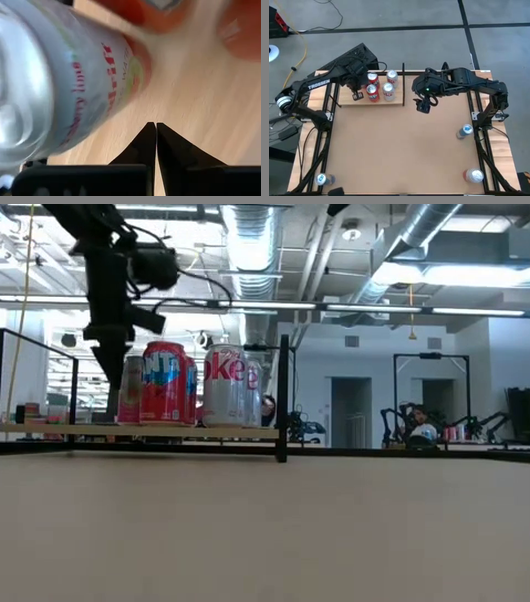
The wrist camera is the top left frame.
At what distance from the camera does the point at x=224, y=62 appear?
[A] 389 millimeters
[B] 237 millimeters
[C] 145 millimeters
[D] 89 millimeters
C
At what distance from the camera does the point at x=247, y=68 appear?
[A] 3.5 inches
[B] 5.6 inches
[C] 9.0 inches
B
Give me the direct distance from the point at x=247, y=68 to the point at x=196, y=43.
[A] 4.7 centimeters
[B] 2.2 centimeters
A
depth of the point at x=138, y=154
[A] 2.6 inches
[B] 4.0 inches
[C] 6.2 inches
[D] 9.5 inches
A
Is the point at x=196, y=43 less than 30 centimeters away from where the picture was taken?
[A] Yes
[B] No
A
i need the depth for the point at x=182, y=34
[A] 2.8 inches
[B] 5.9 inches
B
